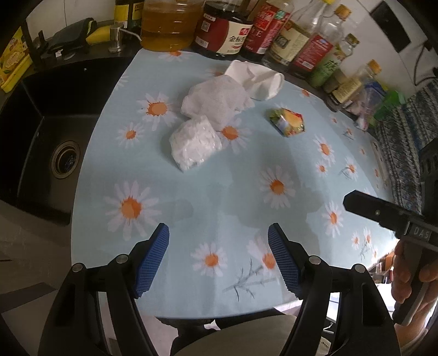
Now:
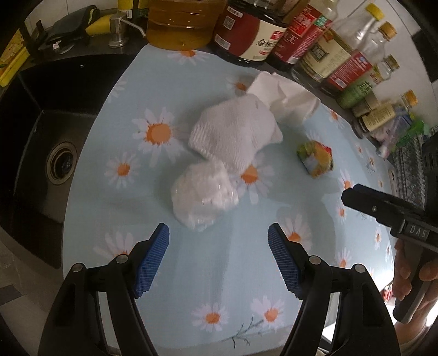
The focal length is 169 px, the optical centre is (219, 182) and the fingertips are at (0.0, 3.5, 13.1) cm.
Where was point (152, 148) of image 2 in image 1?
[153, 118]
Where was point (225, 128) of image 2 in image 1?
[207, 96]
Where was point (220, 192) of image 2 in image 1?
[206, 134]
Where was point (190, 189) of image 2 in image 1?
[184, 134]
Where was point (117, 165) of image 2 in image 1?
[125, 132]
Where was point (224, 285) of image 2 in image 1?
[219, 224]
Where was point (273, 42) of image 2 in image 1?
[242, 38]
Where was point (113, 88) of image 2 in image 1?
[119, 81]
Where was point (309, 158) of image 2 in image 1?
[280, 120]
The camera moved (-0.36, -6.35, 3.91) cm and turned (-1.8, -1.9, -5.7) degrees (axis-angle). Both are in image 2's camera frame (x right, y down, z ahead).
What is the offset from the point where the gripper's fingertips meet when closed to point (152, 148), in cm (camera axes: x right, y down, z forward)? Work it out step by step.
In image 1: (153, 118)
Lens distortion: too large to triangulate
Estimated depth ≈ 15.9 cm
Right of the camera ≈ -6.9 cm
Down from the camera ≈ -3.5 cm
From the fingertips = (right, down, depth) − fingertips = (-6.9, -3.5, 15.9) − (0.0, 3.5, 13.1) = (-6.9, -7.0, 2.8) cm
Between the fingers? no
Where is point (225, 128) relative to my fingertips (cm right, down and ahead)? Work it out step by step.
In image 1: (207, 96)
Lens distortion: too large to triangulate
Estimated depth ≈ 13.8 cm
Right of the camera ≈ 0.5 cm
Down from the camera ≈ -4.6 cm
From the fingertips = (right, down, depth) − fingertips = (0.5, -4.6, 13.8) − (0.0, 3.5, 13.1) = (0.5, -8.1, 0.7) cm
Between the fingers? no
